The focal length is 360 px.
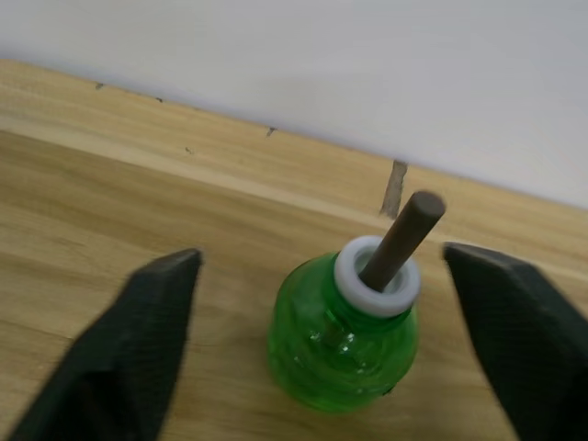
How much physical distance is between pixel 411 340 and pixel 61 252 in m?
0.137

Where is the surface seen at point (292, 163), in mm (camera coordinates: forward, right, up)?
(195, -1, 31)

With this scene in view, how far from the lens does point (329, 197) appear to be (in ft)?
0.605

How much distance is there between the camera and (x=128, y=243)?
15.1 cm

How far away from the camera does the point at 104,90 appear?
21.0cm

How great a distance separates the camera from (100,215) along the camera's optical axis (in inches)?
6.22

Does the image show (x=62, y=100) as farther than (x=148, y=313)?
Yes

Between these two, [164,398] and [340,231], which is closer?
[164,398]

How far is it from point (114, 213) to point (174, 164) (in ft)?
0.129

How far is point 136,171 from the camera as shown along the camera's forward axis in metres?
0.177

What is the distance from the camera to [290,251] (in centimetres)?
15.9

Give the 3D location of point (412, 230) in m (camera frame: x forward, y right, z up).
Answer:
(0.076, 0.025, -0.002)

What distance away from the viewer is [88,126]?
19.1cm

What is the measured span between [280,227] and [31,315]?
0.333 ft

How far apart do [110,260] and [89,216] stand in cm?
2.7

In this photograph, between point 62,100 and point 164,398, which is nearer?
point 164,398

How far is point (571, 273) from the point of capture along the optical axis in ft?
0.572

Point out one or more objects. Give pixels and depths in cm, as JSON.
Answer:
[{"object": "green liquid bottle", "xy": [342, 351], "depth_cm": 9.6}]
